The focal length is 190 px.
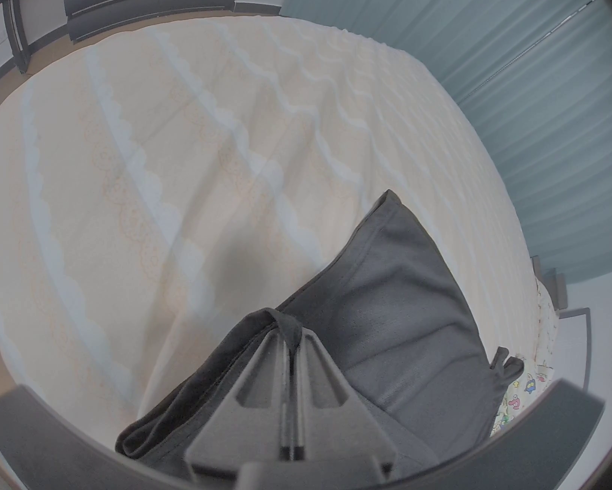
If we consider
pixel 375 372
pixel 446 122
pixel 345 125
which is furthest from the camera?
pixel 446 122

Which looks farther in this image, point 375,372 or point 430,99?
point 430,99

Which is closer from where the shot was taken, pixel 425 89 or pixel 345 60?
pixel 345 60

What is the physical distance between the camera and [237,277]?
0.360 ft

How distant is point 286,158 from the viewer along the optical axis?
14.4 centimetres

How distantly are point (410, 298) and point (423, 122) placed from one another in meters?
0.352

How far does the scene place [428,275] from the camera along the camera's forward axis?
7.08 inches

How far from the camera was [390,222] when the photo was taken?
166 mm

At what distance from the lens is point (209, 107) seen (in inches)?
4.95

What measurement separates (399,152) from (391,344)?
223 millimetres

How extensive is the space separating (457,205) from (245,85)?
0.342 metres

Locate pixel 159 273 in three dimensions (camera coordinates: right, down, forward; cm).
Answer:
(-8.0, 1.7, 9.1)

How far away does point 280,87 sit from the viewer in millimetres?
165

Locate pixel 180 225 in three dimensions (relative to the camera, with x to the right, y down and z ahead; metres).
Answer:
(-0.074, -0.011, 0.101)

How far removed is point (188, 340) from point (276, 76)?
0.251 m

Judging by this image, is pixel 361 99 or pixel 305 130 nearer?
pixel 305 130

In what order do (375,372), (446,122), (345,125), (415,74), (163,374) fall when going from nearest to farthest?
(163,374)
(375,372)
(345,125)
(446,122)
(415,74)

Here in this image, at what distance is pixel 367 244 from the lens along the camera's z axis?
0.150 meters

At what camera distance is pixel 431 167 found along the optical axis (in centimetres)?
26.0

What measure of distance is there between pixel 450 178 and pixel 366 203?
24.8 cm

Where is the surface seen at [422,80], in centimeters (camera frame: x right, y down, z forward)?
(41.6, -55.3, 48.4)

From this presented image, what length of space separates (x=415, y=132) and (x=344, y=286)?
11.96 inches

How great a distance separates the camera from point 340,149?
0.575 feet
